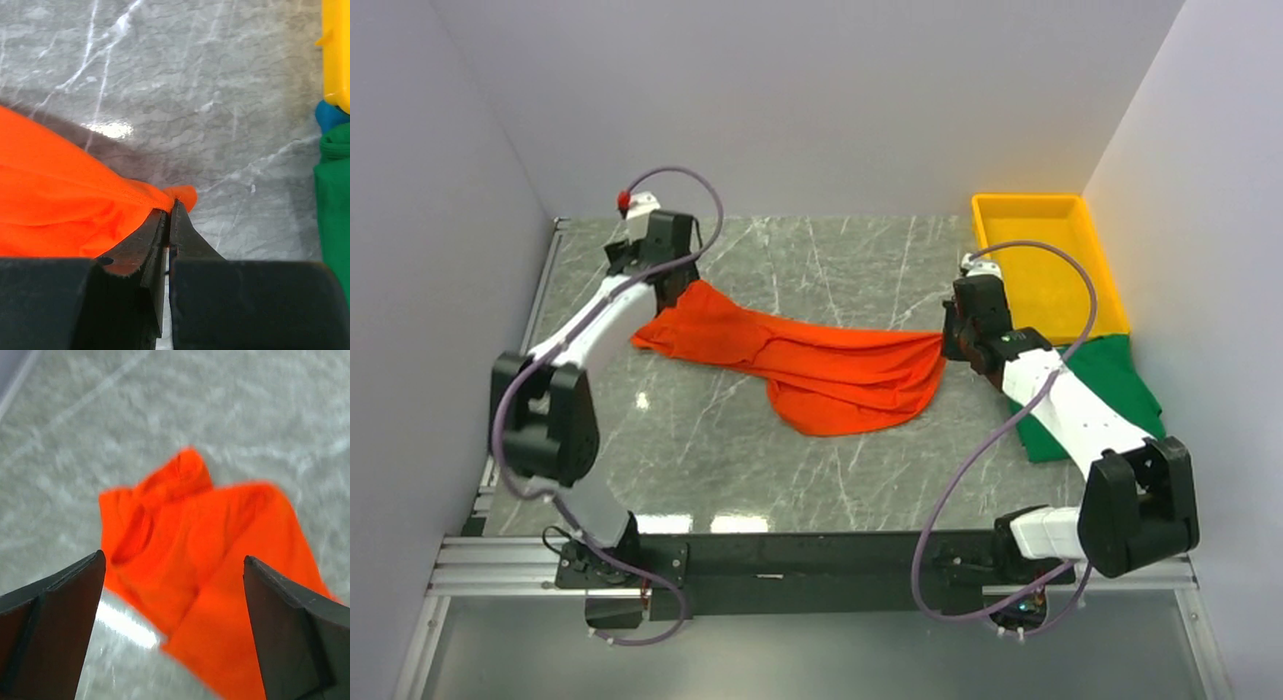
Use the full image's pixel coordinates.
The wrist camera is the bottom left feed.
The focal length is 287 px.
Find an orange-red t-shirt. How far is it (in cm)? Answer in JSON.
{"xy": [200, 547], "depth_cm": 27.4}
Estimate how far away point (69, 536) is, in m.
0.308
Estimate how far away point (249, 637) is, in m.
0.266
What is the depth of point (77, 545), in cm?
30.7
